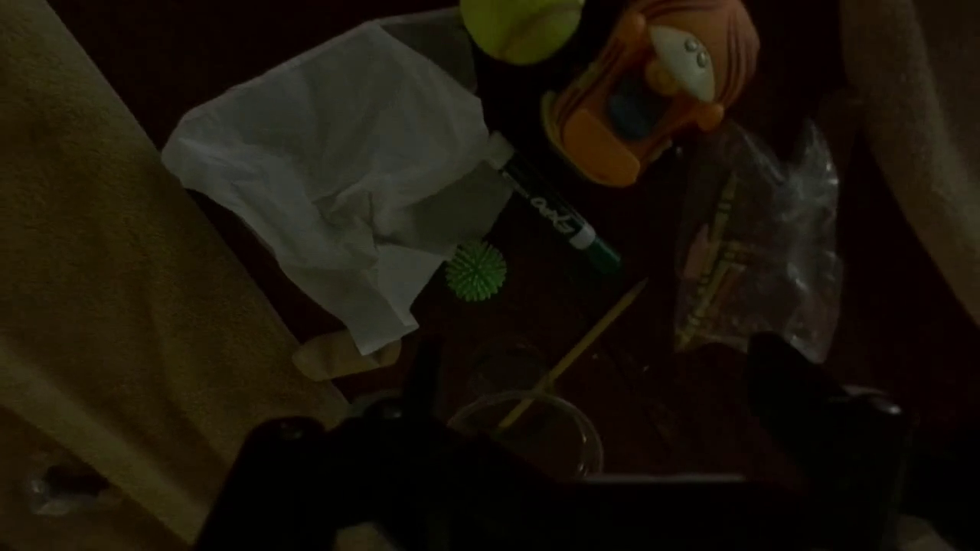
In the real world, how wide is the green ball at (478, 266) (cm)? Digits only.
3.5
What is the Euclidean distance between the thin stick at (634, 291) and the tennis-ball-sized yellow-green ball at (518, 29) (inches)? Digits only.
7.5
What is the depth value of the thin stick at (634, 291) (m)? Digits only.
0.388
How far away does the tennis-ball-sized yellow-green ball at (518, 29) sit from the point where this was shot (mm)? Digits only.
285
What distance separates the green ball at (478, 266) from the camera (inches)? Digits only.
13.7
